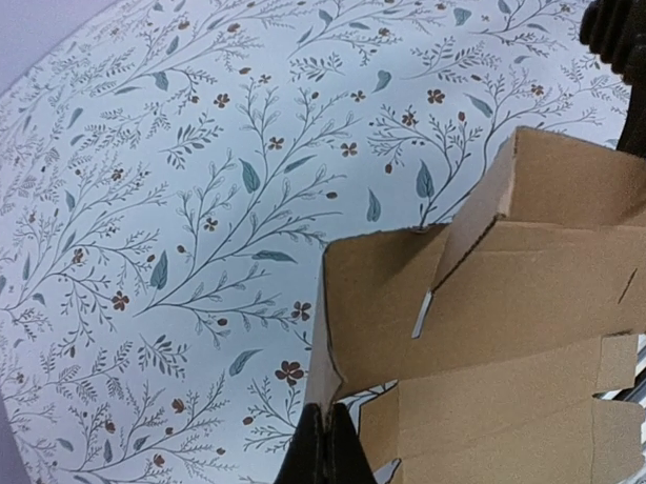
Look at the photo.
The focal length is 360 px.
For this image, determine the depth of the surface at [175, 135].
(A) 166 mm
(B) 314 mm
B
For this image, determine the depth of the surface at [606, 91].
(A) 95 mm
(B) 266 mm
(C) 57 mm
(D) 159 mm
B
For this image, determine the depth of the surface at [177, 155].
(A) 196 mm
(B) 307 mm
B
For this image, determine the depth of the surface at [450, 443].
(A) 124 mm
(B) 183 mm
B
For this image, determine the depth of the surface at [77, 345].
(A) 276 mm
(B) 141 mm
A
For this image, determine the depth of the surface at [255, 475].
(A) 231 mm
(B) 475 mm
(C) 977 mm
A
